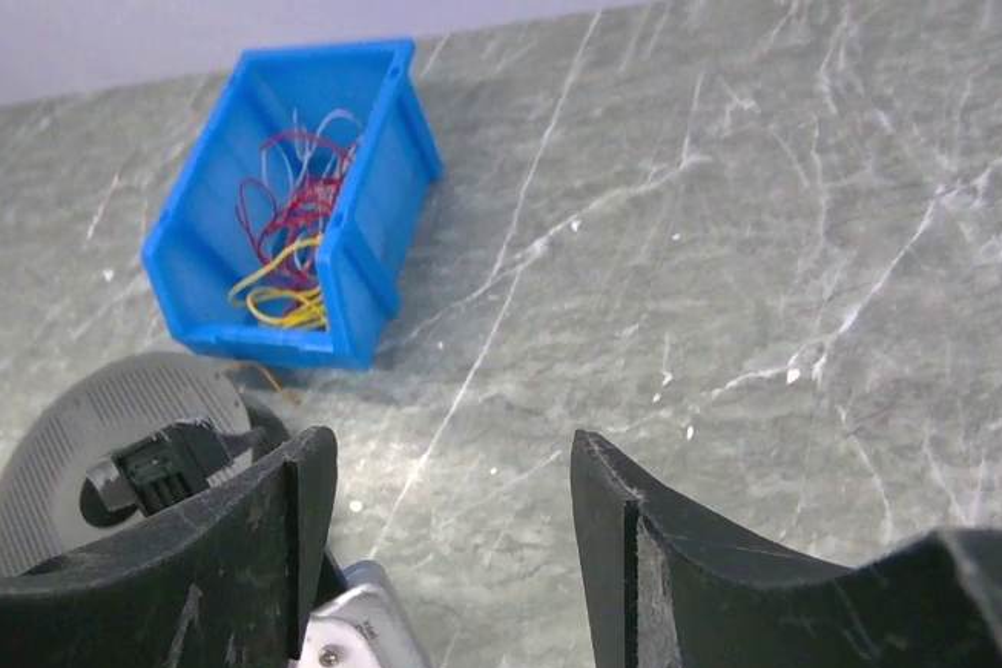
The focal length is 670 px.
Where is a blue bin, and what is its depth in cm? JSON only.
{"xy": [292, 83], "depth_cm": 54.3}
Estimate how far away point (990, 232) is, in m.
0.436
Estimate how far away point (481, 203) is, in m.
0.553
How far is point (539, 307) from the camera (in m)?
0.494
